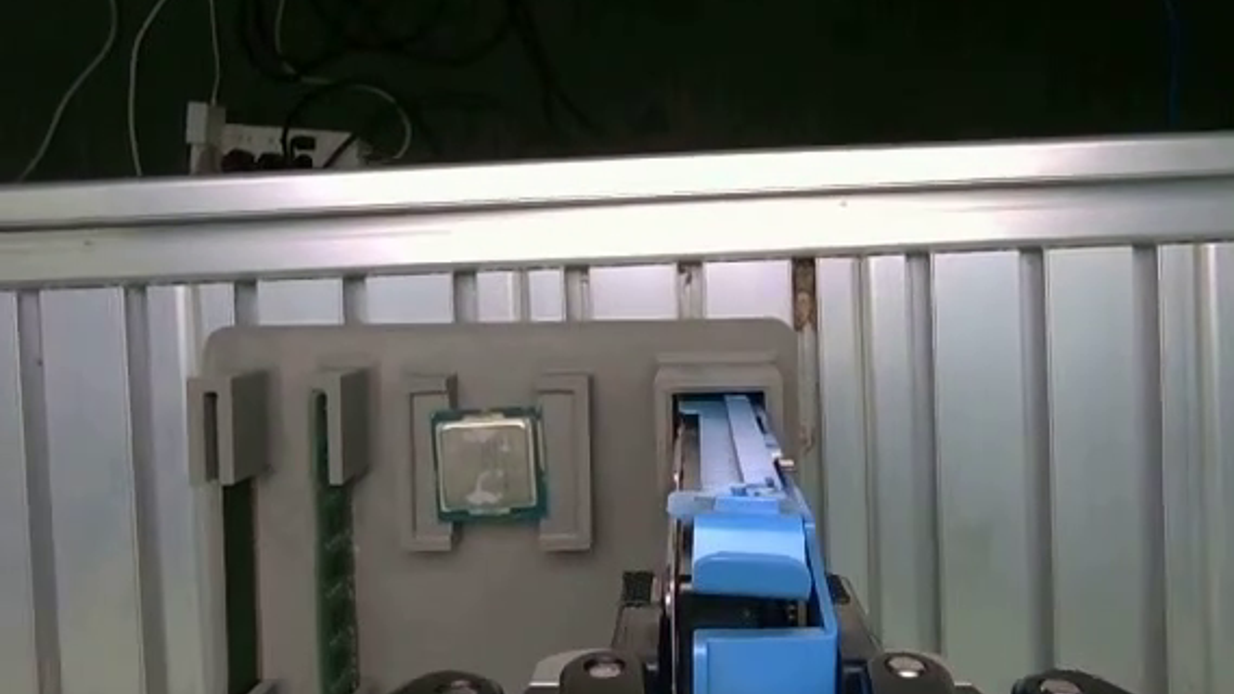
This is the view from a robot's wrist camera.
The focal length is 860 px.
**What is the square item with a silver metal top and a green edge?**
A computer processor chip

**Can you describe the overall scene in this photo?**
A robot gripper is working at a grey holder that carries computer parts, set on a ribbed silver metal surface. A blue part sits between the gripper and a slot on the holder. Beyond the metal edge, the background is dark, with some loose cables and a power strip.

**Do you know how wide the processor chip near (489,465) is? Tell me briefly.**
The width across the processor chip near (489,465) works out to 35 mm.

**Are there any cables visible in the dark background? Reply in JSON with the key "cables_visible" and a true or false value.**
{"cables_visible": true}

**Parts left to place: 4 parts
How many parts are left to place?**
There are 4 parts left to place.

